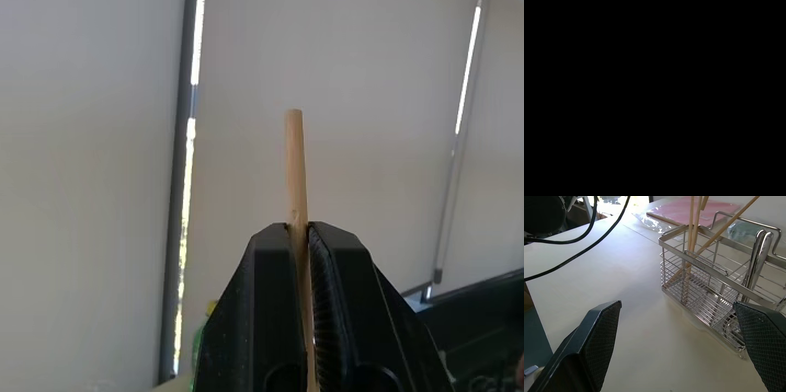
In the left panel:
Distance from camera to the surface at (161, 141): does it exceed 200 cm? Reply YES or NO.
NO
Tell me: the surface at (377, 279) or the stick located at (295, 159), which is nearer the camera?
surface at (377, 279)
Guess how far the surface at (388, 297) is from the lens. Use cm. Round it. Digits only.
7
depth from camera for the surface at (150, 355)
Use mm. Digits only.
888
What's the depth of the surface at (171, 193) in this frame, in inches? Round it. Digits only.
34
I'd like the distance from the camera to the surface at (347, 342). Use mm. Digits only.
62
